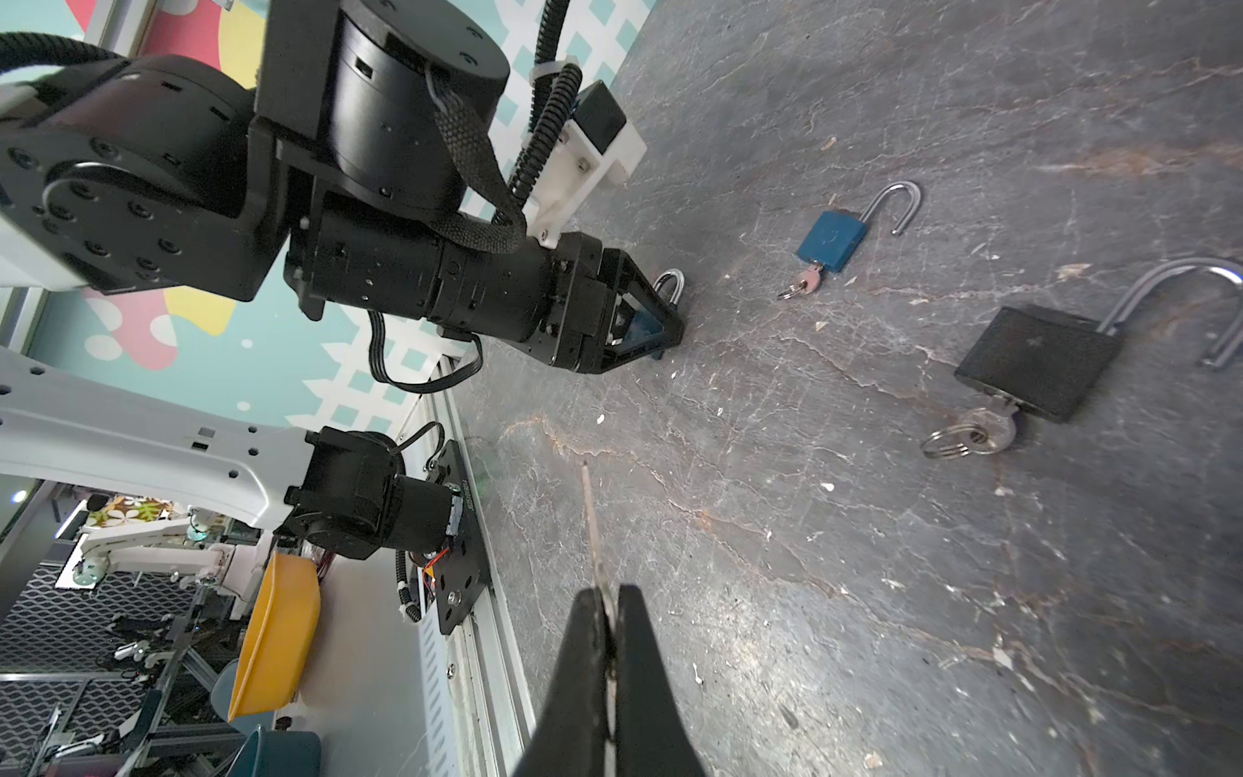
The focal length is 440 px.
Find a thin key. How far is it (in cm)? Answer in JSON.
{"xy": [994, 416], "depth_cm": 15.3}
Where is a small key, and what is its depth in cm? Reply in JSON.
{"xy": [805, 284], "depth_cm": 23.0}
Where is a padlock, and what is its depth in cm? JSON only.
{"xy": [835, 236], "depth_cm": 22.2}
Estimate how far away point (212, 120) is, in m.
0.168
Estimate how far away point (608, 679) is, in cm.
7.1
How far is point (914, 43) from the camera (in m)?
0.237
